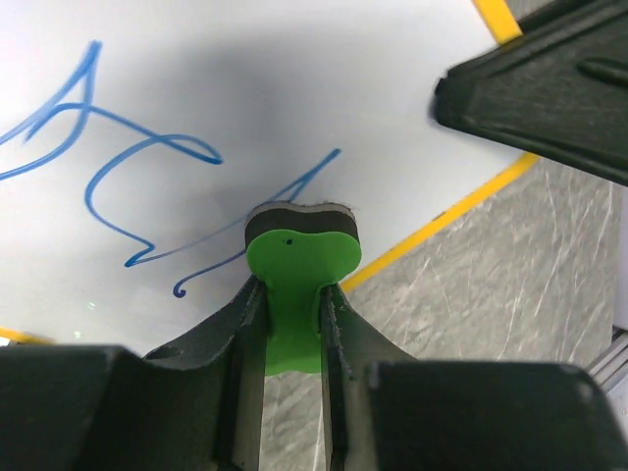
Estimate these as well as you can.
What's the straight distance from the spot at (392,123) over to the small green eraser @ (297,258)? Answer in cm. Roughly 5.4 centimetres in a straight line.
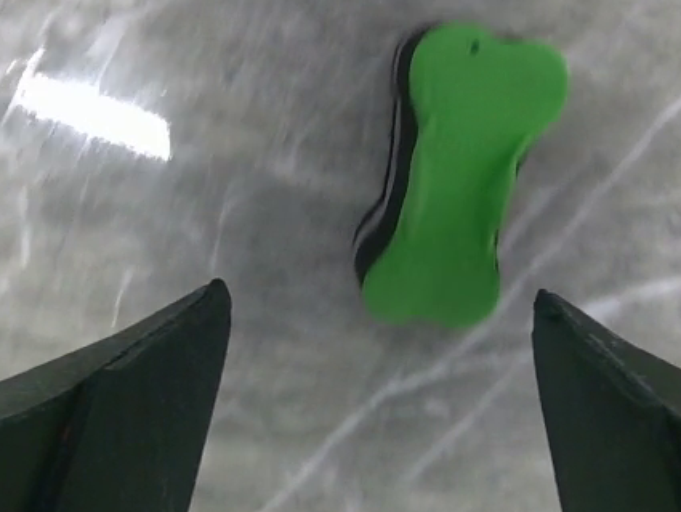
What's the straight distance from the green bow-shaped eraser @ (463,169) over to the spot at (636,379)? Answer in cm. Roughly 6.7 centimetres in a straight line.
